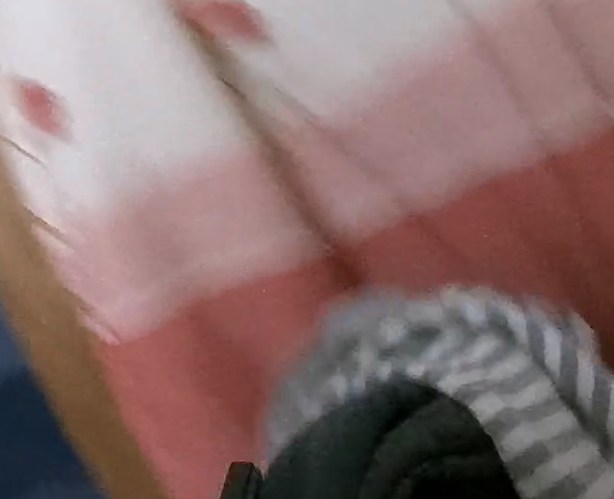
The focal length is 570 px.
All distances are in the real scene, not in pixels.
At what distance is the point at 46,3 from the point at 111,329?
21.8 cm

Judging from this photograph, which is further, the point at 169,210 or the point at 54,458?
the point at 54,458

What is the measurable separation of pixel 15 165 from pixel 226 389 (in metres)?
0.208

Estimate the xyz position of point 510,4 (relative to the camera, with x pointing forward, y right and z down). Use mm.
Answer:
(245, 97, -122)

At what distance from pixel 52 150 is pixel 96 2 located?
9.6 cm

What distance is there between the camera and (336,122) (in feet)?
0.964

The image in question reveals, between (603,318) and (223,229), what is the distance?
21.6 cm

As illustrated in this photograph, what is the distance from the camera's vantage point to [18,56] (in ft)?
1.027

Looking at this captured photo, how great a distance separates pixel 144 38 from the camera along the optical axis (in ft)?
0.986

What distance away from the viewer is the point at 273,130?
1.003ft

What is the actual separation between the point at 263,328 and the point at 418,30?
191 mm

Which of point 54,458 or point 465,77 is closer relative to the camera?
point 465,77

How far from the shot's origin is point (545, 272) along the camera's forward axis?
0.273m

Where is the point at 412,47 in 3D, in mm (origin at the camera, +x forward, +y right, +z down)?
(267, 52, -102)

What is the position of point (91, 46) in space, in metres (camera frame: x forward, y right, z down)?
(0.302, -0.125, -0.122)

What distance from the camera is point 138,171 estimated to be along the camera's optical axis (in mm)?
324

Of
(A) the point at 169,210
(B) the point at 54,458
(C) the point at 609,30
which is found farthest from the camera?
(B) the point at 54,458

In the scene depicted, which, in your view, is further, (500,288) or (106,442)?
(106,442)

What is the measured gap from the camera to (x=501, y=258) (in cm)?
28.0

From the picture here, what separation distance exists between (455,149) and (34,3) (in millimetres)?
263

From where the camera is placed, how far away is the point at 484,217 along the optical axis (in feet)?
0.917

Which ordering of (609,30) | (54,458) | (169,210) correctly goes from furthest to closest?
1. (54,458)
2. (169,210)
3. (609,30)

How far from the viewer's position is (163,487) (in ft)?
1.284
